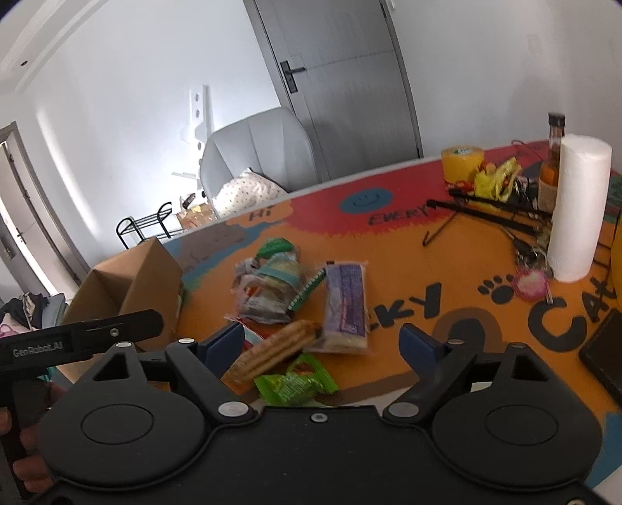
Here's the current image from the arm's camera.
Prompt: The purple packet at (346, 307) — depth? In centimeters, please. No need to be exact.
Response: Maybe 27 centimeters.

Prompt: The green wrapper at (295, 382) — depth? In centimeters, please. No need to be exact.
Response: Maybe 23 centimeters.

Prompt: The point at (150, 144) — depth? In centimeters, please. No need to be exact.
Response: Maybe 185 centimeters.

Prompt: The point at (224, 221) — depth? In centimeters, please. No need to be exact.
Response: Maybe 63 centimeters.

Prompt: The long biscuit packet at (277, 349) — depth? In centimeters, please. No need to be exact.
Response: Maybe 25 centimeters.

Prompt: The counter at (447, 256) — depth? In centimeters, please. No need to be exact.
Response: Maybe 33 centimeters.

